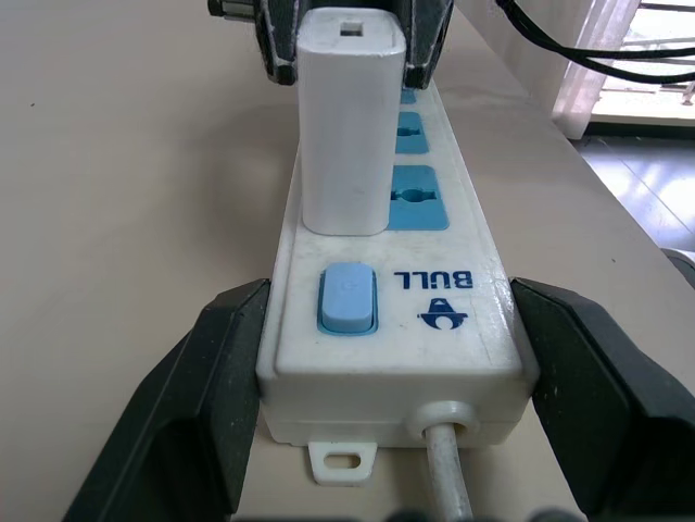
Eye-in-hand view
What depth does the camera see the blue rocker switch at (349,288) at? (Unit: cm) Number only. 9.2
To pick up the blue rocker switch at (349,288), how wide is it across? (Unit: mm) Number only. 12
